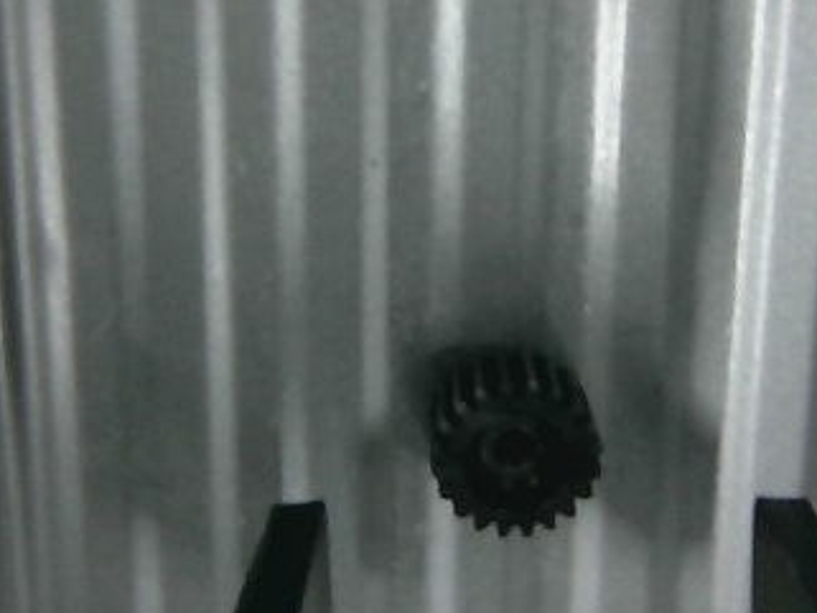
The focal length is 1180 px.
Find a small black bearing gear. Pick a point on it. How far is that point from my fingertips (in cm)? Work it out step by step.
Where the fingertips would meet: pixel (537, 563), depth ≈ 16.0 cm
Small black bearing gear: pixel (515, 448), depth ≈ 15.0 cm
Ahead = object depth - fingertip depth = 15.0 - 16.0 = -1.0 cm
Right of the fingertips ≈ -0.4 cm
Down from the fingertips ≈ -1.8 cm
Total distance = √(ahead² + right² + down²) = √((-1.0)² + (-0.4)² + (-1.8)²) = 2.1 cm
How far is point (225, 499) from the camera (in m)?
0.158
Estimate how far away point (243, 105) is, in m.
0.146
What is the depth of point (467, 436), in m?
0.149
